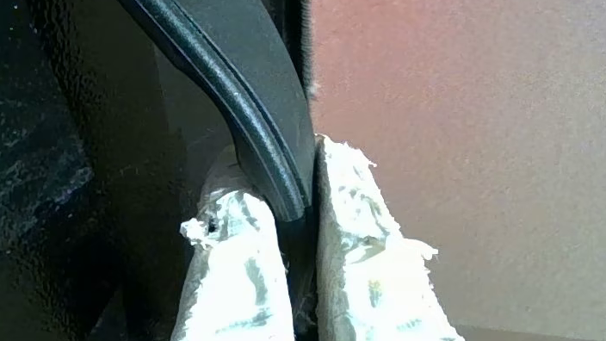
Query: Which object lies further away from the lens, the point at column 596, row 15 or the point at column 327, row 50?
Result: the point at column 327, row 50
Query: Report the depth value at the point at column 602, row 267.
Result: 359 millimetres
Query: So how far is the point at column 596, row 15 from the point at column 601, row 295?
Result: 173 millimetres
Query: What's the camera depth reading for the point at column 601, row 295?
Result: 366 millimetres
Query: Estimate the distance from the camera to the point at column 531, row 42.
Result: 327 millimetres
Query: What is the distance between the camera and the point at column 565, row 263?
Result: 366 millimetres
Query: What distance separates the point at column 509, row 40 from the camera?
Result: 331 millimetres
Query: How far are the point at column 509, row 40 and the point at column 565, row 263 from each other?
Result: 146 millimetres
